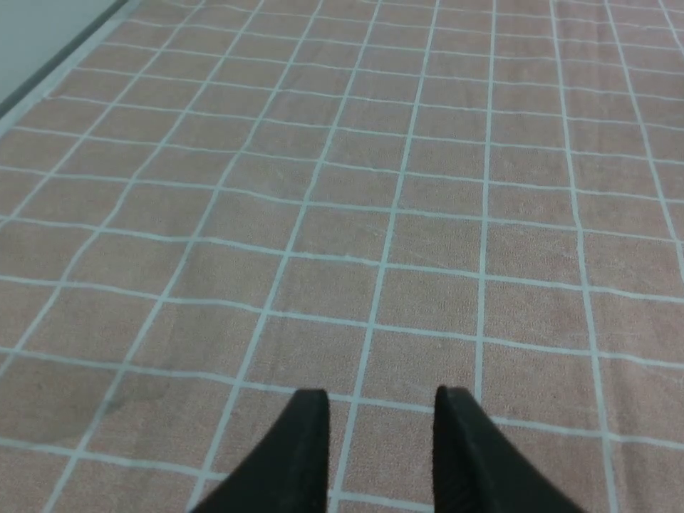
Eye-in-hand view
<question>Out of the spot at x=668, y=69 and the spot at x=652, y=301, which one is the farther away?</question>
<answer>The spot at x=668, y=69.</answer>
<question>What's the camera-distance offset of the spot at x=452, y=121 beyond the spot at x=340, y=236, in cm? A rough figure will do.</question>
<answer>About 8 cm.</answer>
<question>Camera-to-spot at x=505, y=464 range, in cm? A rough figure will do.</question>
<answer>About 9 cm.</answer>
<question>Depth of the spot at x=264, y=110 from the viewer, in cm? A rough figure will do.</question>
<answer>About 42 cm.</answer>
